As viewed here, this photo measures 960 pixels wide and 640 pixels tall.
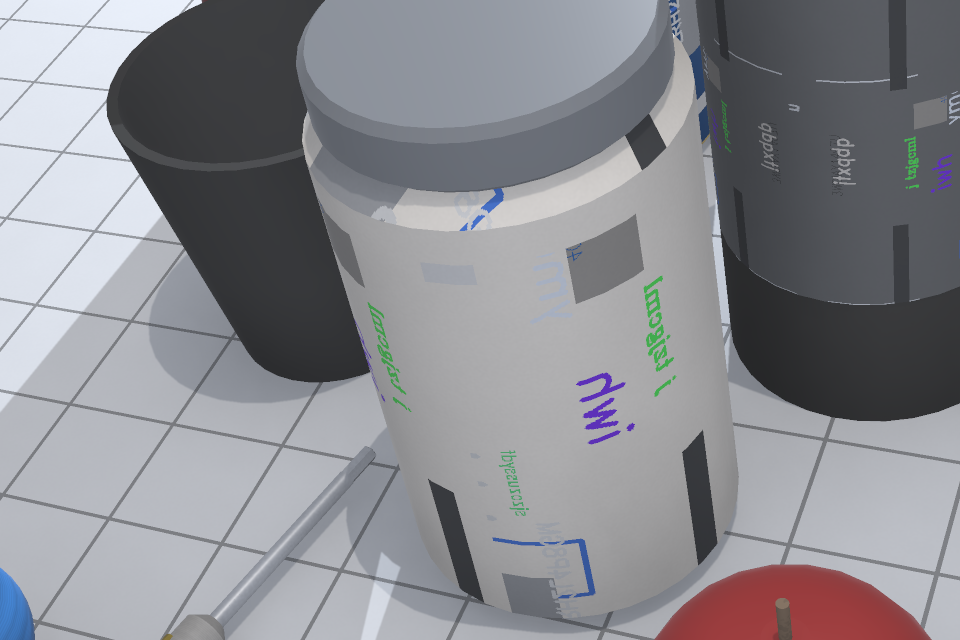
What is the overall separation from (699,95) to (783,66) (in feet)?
0.460

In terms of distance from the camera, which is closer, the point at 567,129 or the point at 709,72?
the point at 567,129

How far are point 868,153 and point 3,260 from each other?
28.8cm

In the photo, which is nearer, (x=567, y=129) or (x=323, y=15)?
(x=567, y=129)

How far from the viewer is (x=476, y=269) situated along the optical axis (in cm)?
33.0

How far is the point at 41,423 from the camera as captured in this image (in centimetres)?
49.1

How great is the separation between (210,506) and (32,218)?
0.501ft

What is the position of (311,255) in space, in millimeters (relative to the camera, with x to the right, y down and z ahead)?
(-43, -16, 442)

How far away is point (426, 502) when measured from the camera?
39.8 cm

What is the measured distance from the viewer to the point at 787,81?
0.375 meters

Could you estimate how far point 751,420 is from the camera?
445 mm

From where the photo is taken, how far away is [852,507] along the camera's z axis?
41.9 centimetres

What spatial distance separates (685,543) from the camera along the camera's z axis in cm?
39.8

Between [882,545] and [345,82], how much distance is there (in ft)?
0.567

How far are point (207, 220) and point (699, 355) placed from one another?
0.442 feet

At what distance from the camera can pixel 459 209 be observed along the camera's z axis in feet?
1.064

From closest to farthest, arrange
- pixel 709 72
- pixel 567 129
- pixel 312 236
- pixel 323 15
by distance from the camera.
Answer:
pixel 567 129 → pixel 323 15 → pixel 709 72 → pixel 312 236

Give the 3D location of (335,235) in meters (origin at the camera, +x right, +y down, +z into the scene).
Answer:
(-0.029, -0.017, 0.351)

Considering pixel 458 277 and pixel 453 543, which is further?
pixel 453 543

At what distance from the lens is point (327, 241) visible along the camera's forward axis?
17.32 inches

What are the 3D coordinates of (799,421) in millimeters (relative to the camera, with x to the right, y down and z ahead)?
(81, 26, 442)

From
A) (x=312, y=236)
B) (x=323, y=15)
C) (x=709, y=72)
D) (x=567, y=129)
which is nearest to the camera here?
(x=567, y=129)

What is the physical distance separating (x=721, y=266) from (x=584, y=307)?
6.19 inches
